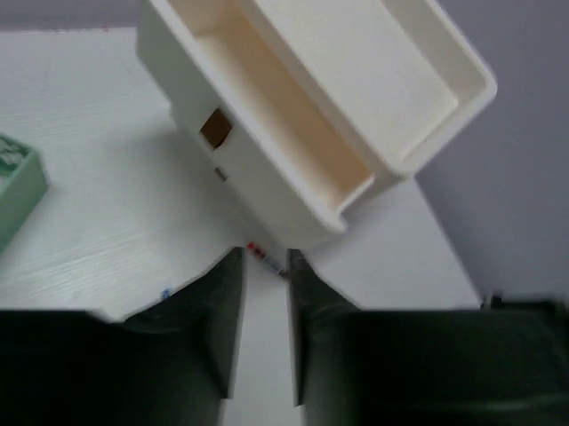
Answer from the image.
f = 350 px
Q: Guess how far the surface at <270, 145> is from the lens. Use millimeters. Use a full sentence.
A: The camera is separated from the surface at <270, 145> by 277mm.
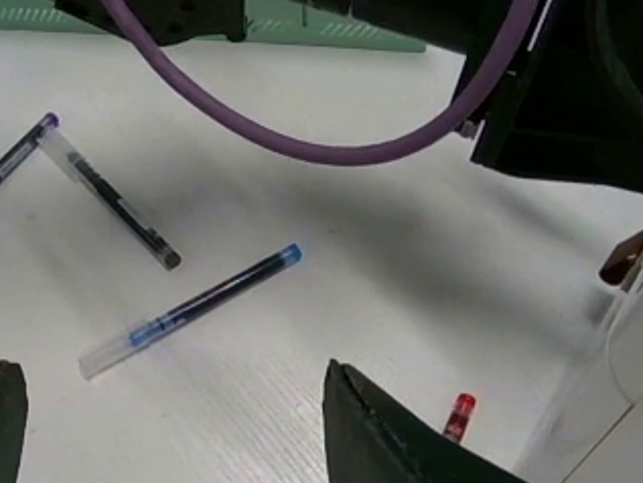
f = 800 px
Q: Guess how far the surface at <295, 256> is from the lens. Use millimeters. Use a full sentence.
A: The camera is separated from the surface at <295, 256> by 468mm.
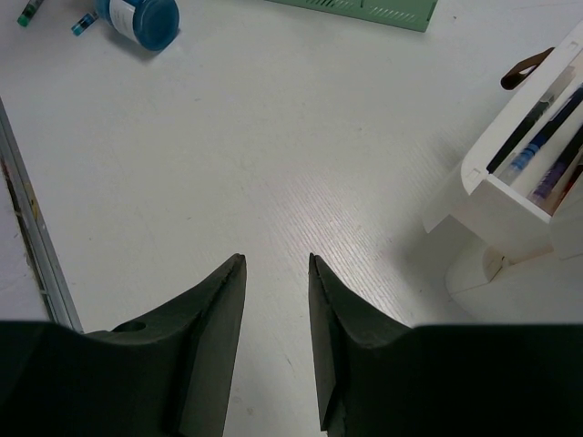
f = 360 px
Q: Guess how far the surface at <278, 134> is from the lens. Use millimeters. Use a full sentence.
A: The camera is separated from the surface at <278, 134> by 393mm.
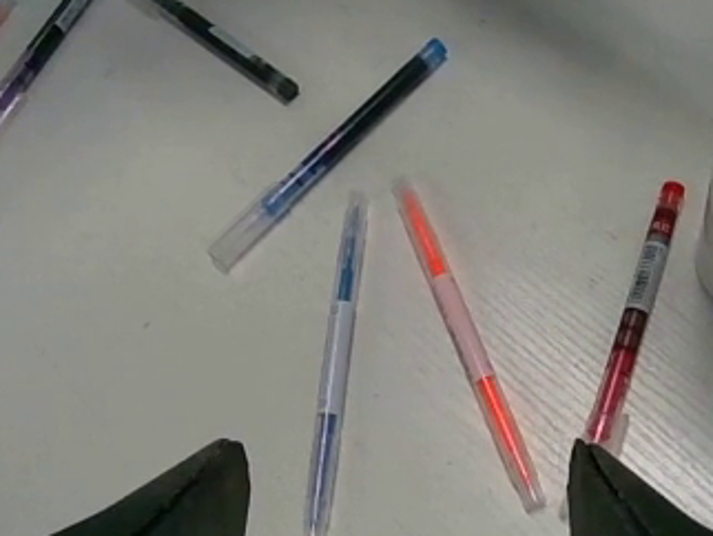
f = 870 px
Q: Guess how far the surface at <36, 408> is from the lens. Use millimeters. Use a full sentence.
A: The camera is separated from the surface at <36, 408> by 387mm.
